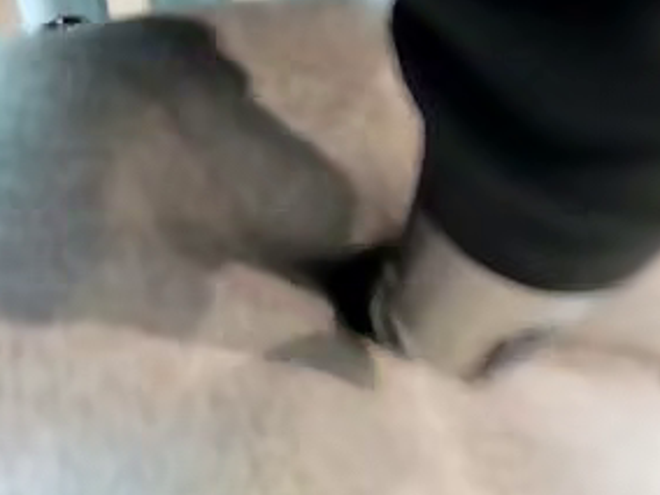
The point at (349,389): less than 7.2 cm from camera?
no
Please give distance of the point at (349,389) from the point at (47,5). (Unit: centimeters)
about 9 cm
Looking at this photo, what's the depth of the point at (238,442) in centimeters?
about 10 cm
From the camera, how far is the point at (180,382) in centimeters?
about 11 cm
Can you measure the point at (589,298) to the point at (180,382) in centimeters?
about 6 cm
